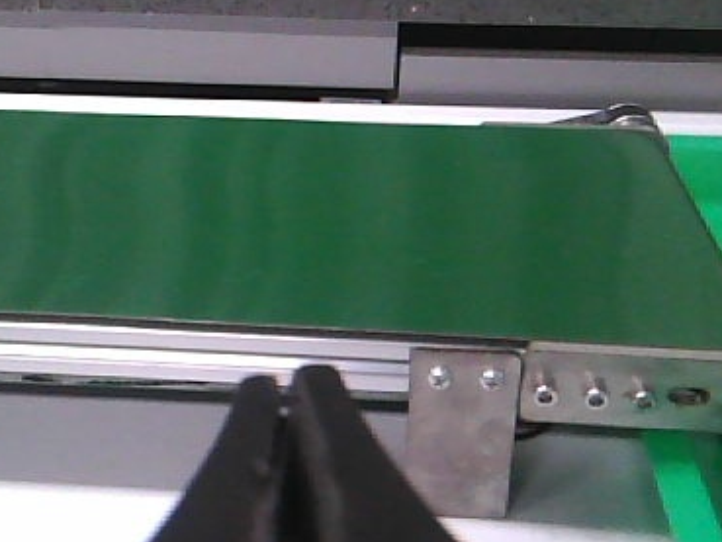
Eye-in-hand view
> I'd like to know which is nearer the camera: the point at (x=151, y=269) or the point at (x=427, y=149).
That's the point at (x=151, y=269).
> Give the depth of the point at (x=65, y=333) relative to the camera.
I'd say 302mm.
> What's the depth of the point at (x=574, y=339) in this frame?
It's roughly 305mm from the lens.
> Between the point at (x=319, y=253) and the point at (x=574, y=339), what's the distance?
Straight line: 90mm.
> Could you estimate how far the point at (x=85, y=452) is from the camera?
The depth is 353mm.
